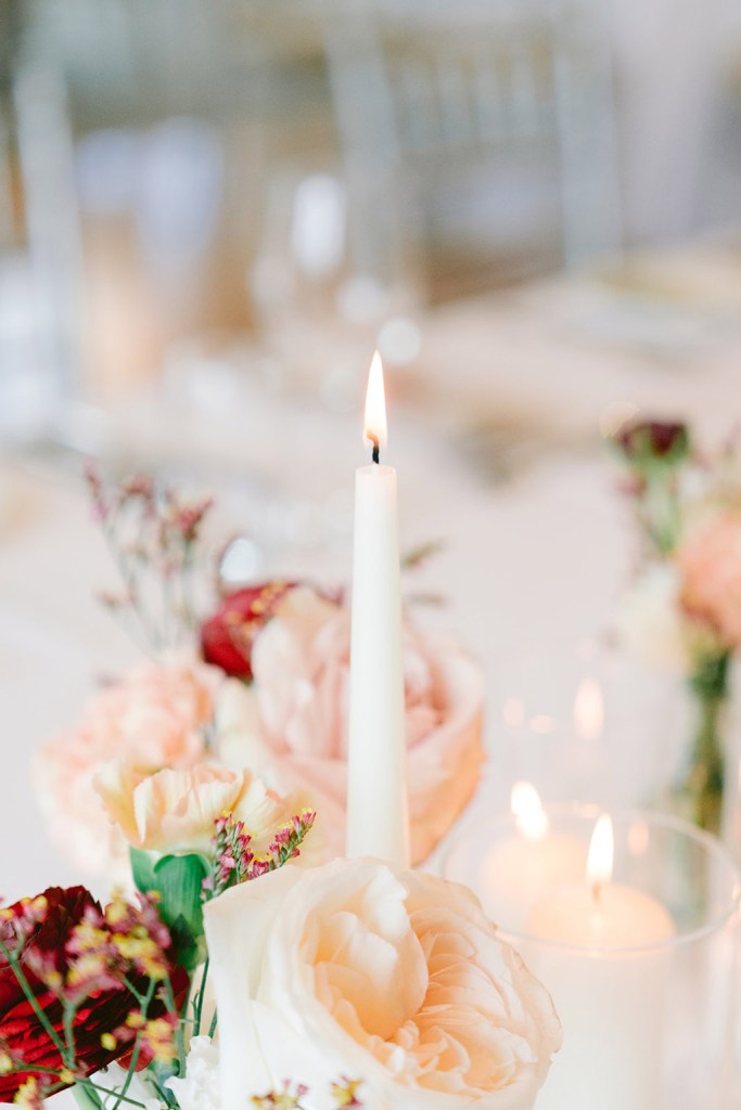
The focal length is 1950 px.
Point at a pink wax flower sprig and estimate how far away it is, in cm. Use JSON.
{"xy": [151, 555], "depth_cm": 83.0}
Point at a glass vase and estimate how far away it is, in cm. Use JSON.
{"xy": [705, 746], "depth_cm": 85.1}
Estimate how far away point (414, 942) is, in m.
0.523
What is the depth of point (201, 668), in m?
0.700
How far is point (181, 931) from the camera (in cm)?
54.1
